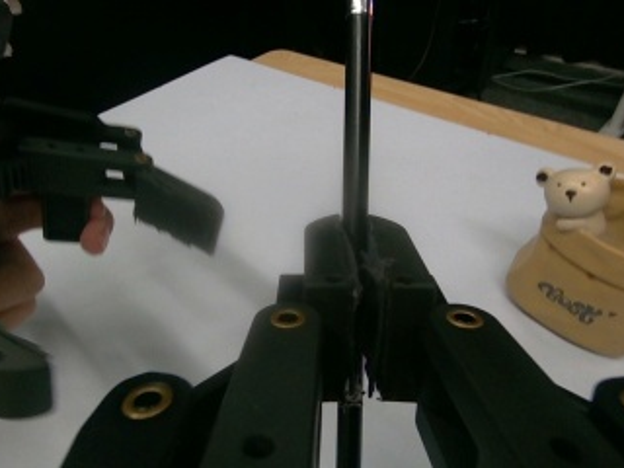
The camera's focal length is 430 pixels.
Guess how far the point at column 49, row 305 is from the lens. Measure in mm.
Estimated at 303 millimeters.
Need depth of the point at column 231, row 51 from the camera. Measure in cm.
Around 144.0 centimeters.
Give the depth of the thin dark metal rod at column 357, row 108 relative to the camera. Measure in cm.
Maybe 9.4 centimeters.
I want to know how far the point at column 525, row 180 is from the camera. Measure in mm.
Around 370 millimeters.
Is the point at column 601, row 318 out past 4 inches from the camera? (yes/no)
Yes.
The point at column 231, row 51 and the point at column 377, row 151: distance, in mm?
Just about 1203 millimeters.
